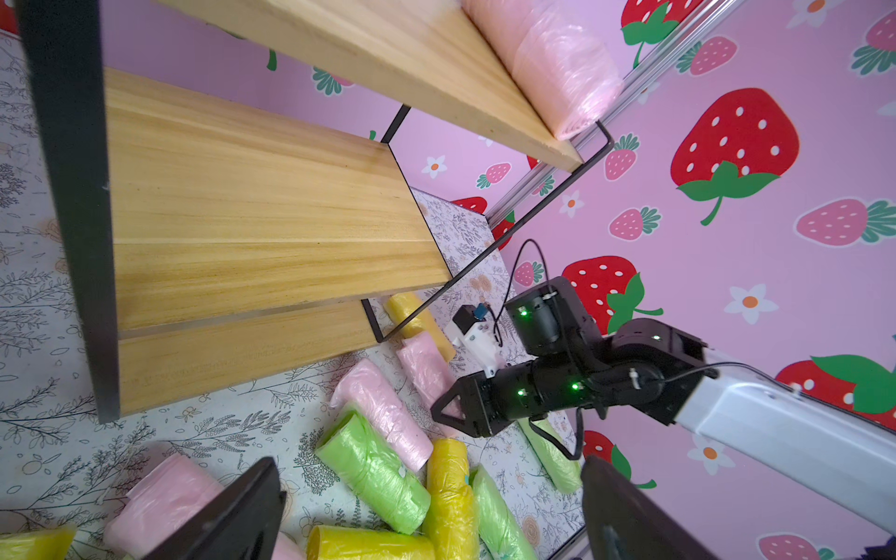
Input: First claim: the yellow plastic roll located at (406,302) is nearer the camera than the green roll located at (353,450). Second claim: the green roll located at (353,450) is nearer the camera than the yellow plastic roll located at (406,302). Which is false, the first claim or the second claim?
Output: the first claim
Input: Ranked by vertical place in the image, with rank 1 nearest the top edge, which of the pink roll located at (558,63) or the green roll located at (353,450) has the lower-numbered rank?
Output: the pink roll
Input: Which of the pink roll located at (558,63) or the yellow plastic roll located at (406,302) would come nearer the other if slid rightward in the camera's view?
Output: the yellow plastic roll
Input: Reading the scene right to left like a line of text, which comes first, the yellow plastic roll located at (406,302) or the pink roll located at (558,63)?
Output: the pink roll
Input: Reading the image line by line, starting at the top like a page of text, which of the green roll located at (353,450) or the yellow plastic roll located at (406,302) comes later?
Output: the green roll
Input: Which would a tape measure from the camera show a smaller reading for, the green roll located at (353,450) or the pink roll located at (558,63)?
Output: the pink roll
